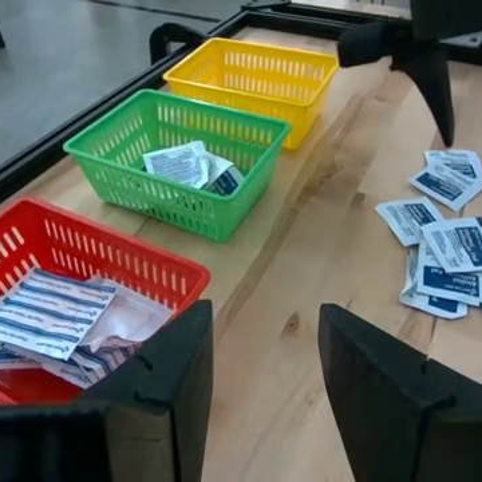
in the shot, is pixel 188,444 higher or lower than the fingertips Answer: In the shot, pixel 188,444 appears lower than the fingertips.
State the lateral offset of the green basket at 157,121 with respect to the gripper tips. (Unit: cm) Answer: Should be 8.2 cm left.
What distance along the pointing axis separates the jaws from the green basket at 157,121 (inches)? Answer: 13.1 in forward.
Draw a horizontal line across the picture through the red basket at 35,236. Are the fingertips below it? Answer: Yes.
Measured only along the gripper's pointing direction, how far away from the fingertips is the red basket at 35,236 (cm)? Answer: It's 18.9 cm.
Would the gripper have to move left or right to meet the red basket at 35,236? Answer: Confirmed: left.
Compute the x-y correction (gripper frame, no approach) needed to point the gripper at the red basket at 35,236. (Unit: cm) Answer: You'd move 14.8 cm left and 4.2 cm down.
